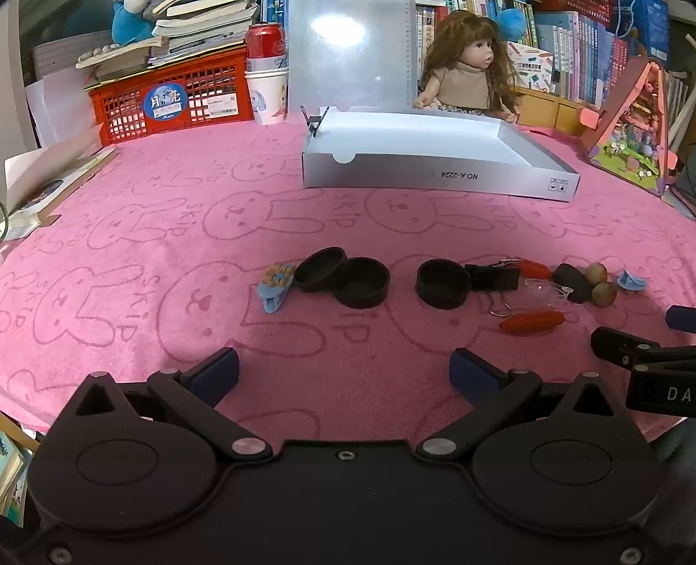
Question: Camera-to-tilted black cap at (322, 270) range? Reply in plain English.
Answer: Around 19.3 cm.

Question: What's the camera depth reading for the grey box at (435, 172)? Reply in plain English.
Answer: That's 28.1 cm.

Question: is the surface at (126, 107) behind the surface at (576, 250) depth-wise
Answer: Yes

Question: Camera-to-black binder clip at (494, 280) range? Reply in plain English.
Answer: Estimated at 18.7 cm.

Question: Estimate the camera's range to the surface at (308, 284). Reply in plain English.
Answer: Maybe 18.2 cm.

